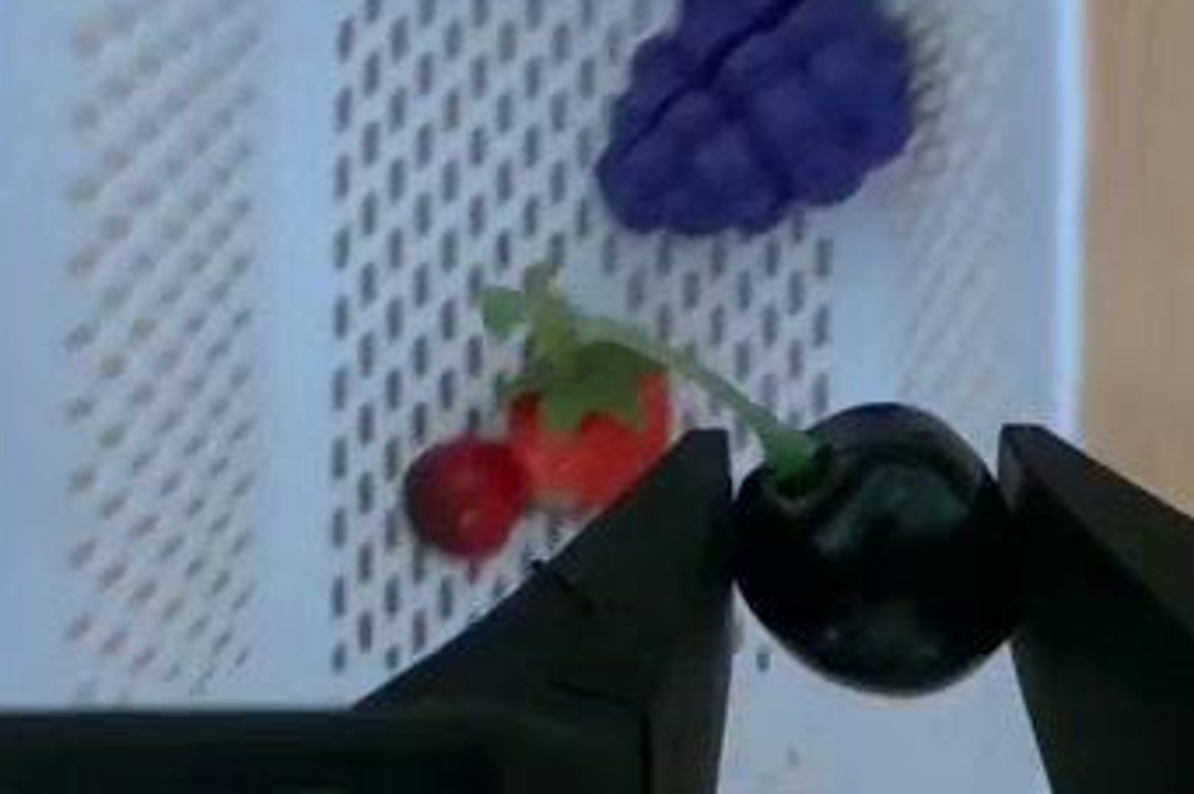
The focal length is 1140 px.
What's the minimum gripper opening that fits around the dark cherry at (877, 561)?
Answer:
Approximately 2.2 cm
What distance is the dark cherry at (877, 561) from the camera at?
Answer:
Approximately 9.0 cm
